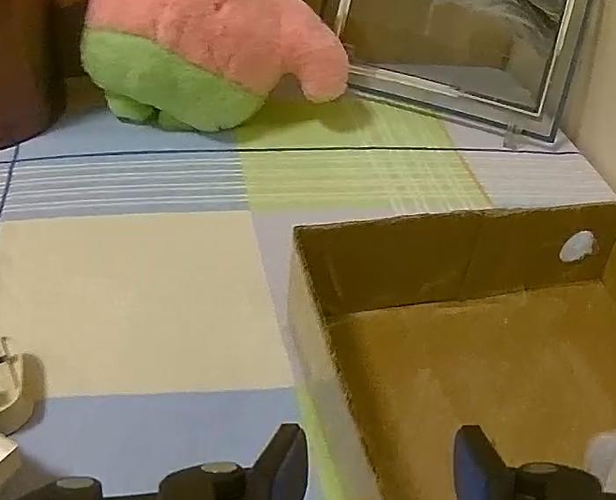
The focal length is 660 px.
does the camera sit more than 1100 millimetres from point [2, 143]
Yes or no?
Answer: no
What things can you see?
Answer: I can see a pink and green plush toy, an open cardboard box, a clear-framed object, a patterned tablecloth, part of a dark object at the upper left, part of a pale object at the left edge and my black gripper fingers.
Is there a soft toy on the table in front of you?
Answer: Yes, there is.
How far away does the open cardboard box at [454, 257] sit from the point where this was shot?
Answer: roughly 359 millimetres
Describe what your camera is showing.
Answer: My gripper is over a table with a blue, cream and green checked cloth, with an open cardboard box on the right and a pink and green plush toy at the back near a clear-framed object.
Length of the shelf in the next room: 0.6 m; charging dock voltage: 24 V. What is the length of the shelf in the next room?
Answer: The shelf in the next room is 0.6 m long.
